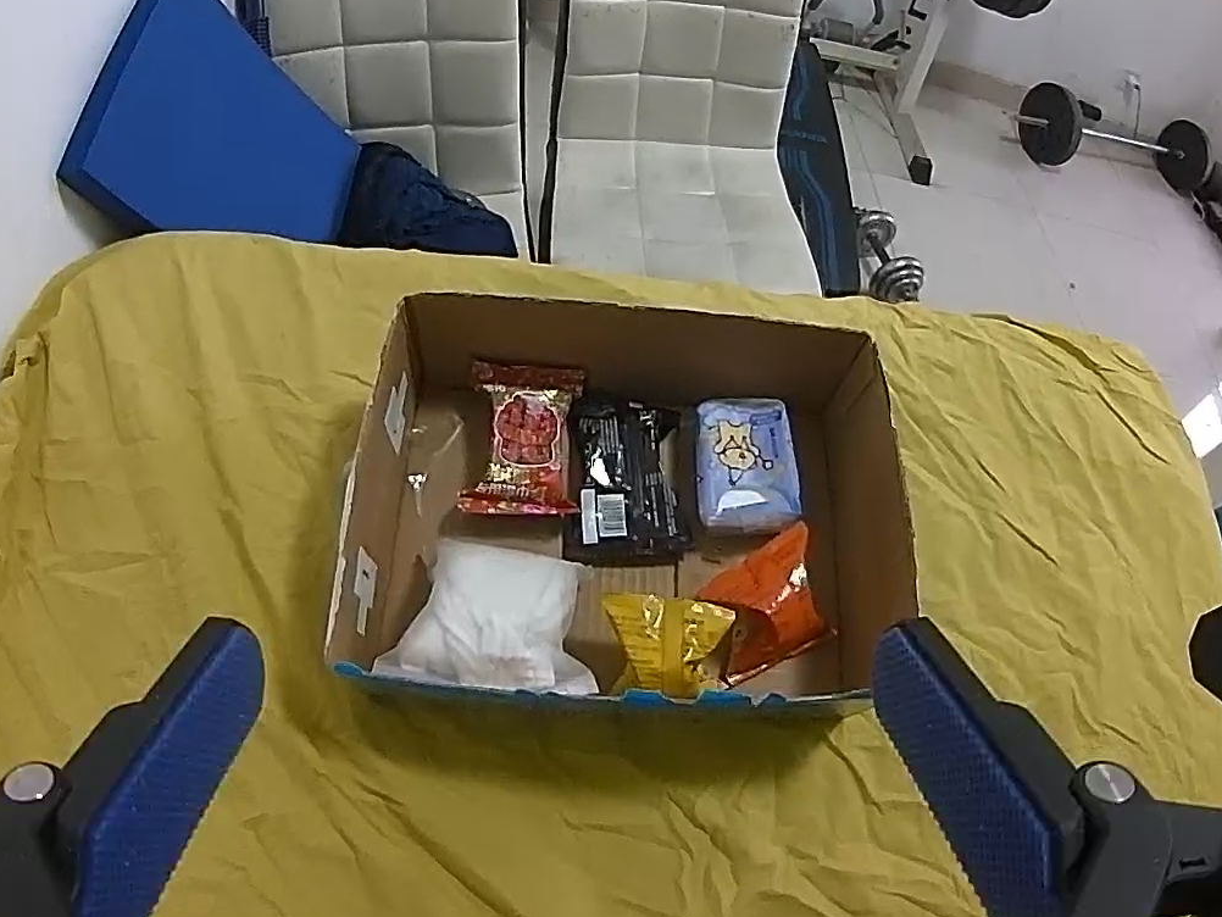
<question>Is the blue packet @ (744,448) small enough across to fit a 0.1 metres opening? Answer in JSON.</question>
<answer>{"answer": true}</answer>
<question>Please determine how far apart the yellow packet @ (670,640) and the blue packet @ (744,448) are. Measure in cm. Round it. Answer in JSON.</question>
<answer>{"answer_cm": 16}</answer>
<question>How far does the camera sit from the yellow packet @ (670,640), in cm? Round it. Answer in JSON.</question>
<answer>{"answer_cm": 44}</answer>
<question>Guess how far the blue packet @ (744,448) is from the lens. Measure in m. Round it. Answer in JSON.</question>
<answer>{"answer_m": 0.54}</answer>
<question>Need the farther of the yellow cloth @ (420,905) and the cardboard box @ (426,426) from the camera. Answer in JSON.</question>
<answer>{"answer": "cardboard box"}</answer>
